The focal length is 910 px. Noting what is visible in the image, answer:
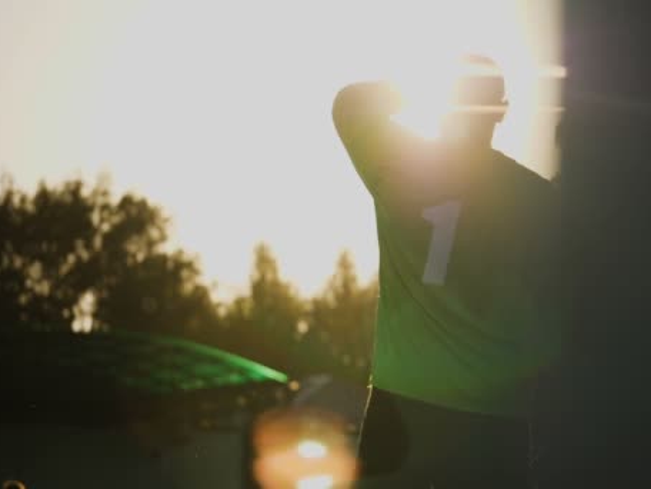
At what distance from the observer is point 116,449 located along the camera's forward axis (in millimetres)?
10420

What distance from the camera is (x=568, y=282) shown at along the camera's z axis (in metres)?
1.81

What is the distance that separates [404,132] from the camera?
2.17 meters

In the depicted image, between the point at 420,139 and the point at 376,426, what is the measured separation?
69cm

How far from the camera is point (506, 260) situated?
78.4 inches

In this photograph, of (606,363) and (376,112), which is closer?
(606,363)

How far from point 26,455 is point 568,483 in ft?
31.8

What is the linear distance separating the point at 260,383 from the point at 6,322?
46.9 metres

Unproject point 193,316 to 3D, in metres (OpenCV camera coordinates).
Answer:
(-8.42, 4.60, 58.25)

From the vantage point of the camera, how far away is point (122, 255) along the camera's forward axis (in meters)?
59.6

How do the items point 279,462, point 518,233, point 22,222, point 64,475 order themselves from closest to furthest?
point 518,233 < point 64,475 < point 279,462 < point 22,222

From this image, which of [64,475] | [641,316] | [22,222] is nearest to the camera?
[641,316]

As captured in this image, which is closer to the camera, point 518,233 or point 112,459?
point 518,233

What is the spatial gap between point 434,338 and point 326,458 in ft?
47.5

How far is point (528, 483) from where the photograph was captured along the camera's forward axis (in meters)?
1.85

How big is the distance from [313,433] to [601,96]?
18.0 metres

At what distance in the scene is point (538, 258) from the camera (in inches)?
75.5

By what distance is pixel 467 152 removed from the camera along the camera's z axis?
2082mm

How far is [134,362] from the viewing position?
12649mm

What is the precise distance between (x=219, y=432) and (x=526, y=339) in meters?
9.75

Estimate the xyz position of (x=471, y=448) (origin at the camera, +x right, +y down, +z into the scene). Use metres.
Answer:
(0.32, 0.45, 1.98)

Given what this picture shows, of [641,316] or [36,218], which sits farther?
[36,218]

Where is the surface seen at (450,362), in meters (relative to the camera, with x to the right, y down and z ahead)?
(0.29, 0.27, 2.10)
